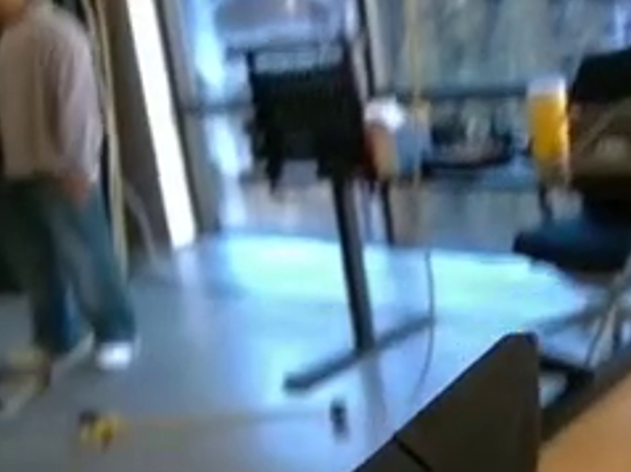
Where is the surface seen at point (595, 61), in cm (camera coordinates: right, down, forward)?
(91.8, -58.0, 271.2)

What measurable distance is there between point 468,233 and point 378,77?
888 mm

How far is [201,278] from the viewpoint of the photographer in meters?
4.577

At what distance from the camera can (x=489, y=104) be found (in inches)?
145.56

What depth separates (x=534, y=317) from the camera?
3.146m

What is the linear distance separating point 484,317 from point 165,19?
8.530 feet

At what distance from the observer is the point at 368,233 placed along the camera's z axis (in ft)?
13.316

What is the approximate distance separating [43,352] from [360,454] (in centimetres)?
151.0

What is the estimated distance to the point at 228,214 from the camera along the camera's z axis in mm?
4891

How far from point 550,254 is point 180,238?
2.835 metres

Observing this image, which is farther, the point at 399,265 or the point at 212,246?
the point at 212,246

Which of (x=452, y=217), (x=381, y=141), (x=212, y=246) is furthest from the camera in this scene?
(x=212, y=246)

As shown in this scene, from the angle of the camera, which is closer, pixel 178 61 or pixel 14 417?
pixel 14 417

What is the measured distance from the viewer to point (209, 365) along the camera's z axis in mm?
3320

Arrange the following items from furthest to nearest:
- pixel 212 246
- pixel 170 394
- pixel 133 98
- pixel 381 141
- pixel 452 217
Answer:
pixel 212 246 → pixel 133 98 → pixel 452 217 → pixel 170 394 → pixel 381 141

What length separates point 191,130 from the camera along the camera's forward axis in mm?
4932

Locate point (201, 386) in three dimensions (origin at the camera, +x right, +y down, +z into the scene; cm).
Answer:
(-36.6, 51.8, 311.8)

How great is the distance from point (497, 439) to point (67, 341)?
3504mm

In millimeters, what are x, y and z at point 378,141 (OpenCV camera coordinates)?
(193, -278, 2542)

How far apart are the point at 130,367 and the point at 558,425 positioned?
2.927 metres

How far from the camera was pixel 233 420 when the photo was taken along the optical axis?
9.166 ft

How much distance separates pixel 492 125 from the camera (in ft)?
9.237

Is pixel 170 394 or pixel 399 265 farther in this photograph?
pixel 399 265
